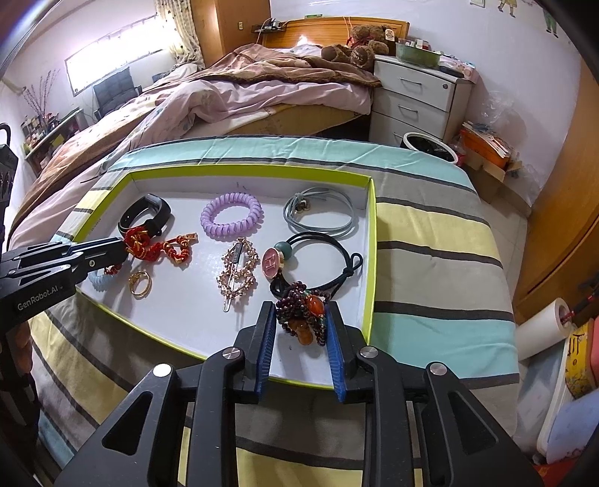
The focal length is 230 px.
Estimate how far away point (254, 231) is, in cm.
18.3
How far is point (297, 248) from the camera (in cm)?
17.0
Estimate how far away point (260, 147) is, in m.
0.265
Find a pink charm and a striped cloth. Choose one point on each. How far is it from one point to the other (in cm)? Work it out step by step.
Pink charm: at (273, 259), depth ~ 15.2 cm
Striped cloth: at (441, 305), depth ~ 13.4 cm
Difference in the image plane ~ 12.0 cm
Depth difference = 15.2 - 13.4 = 1.8 cm
Distance = sqrt(difference in the image plane**2 + depth difference**2) = sqrt(12.0**2 + 1.8**2) = 12.1 cm
